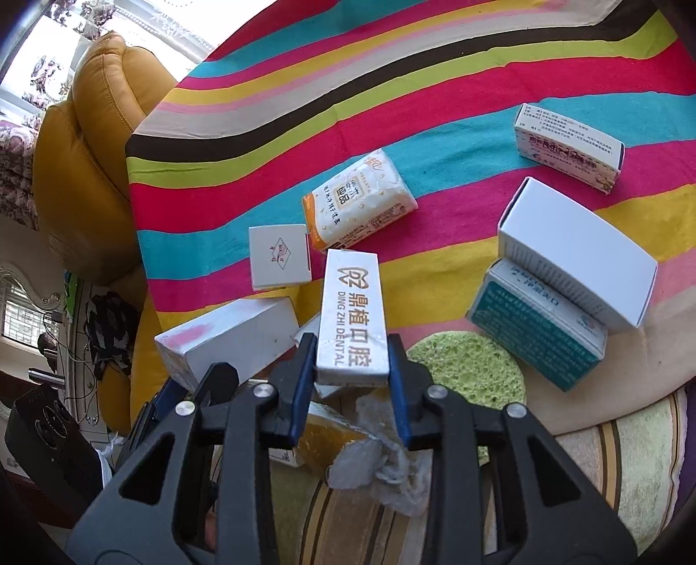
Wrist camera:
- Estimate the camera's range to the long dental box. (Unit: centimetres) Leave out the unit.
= 12.0
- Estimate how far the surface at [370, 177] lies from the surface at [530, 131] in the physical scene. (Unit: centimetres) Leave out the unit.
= 11.0
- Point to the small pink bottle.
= Small pink bottle not found
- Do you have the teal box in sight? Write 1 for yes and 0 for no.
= 1
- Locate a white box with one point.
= [574, 252]
